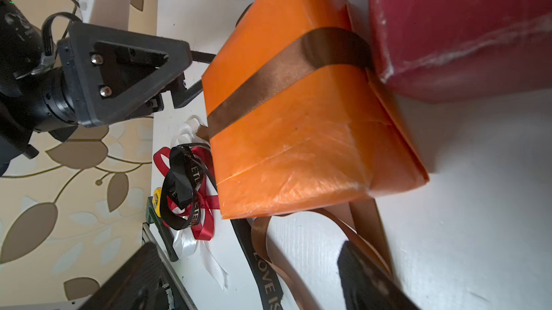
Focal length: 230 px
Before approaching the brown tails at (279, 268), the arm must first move three centimetres to the right and fourteen centimetres down.
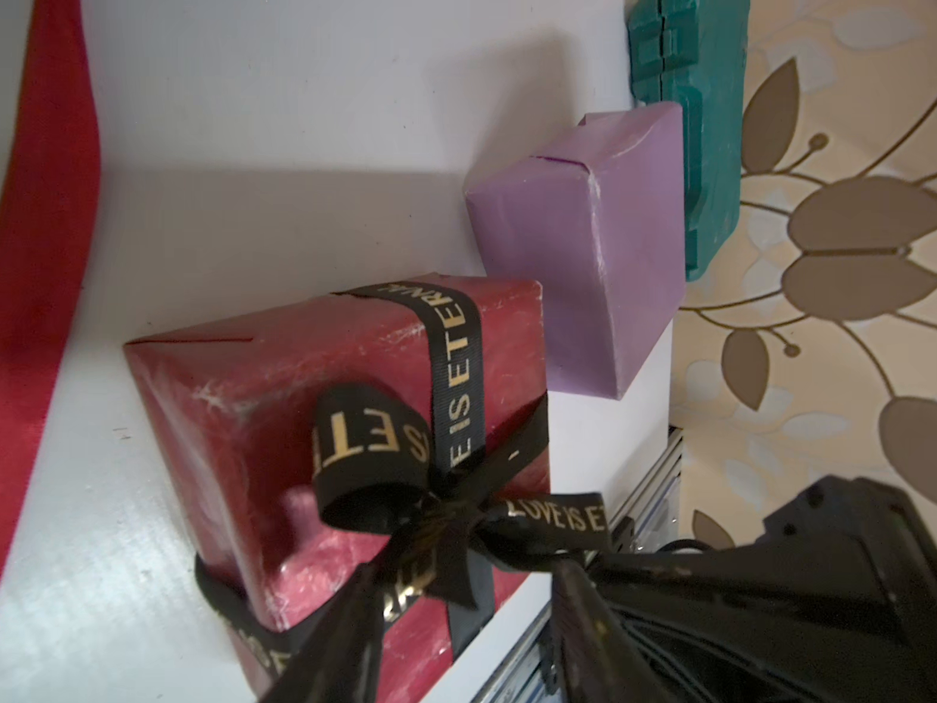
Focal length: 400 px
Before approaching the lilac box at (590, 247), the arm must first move six centimetres to the right and four centimetres up.
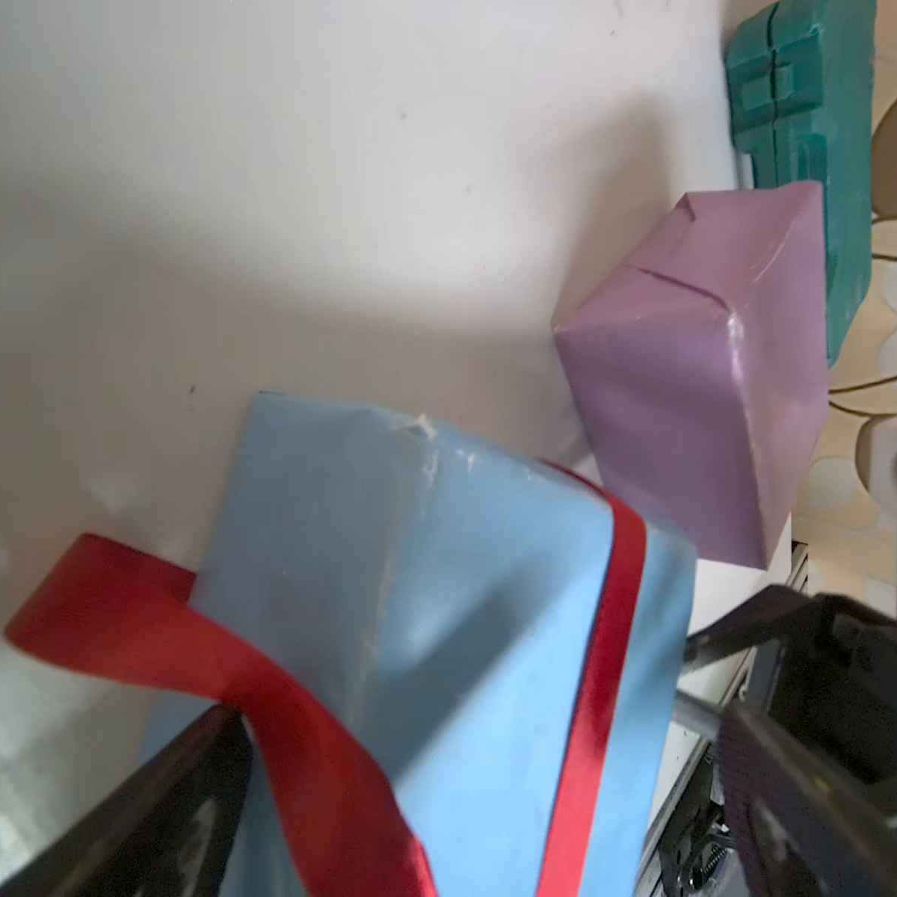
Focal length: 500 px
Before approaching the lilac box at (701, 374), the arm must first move nine centimetres to the right and two centimetres up.
